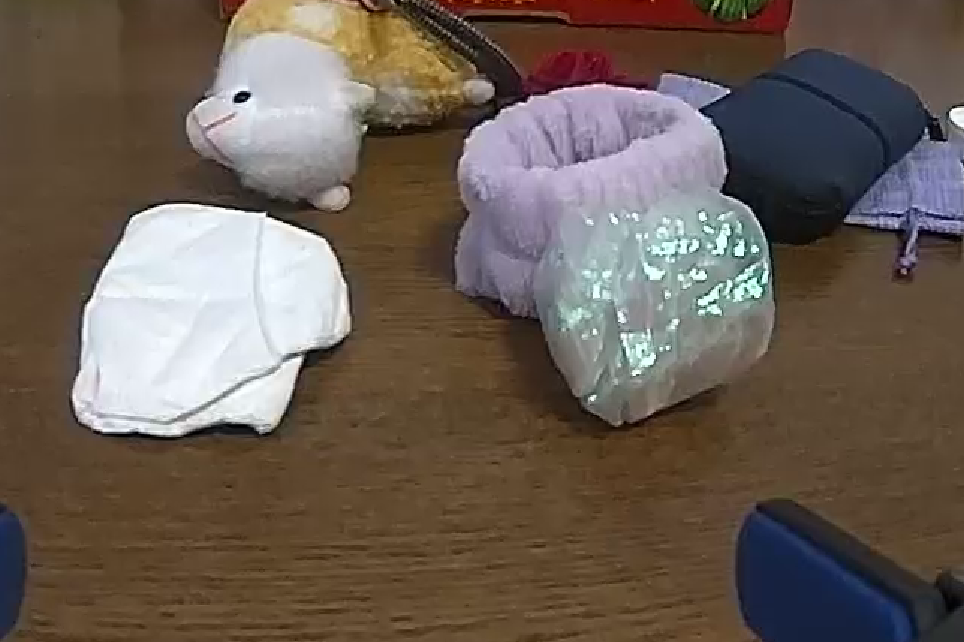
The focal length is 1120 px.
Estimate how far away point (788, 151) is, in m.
0.392
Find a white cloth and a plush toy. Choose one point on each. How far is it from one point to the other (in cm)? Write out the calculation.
White cloth: pixel (204, 315), depth: about 32.3 cm
Plush toy: pixel (312, 65), depth: about 40.9 cm
Gap in the image plane: about 9.0 cm
Depth gap = 40.9 - 32.3 = 8.6 cm
Total distance = sqrt(gap in the image plane^2 + depth gap^2) = sqrt(9.0^2 + 8.6^2) = 12.4 cm
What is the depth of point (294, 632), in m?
0.236
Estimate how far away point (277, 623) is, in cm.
23.8
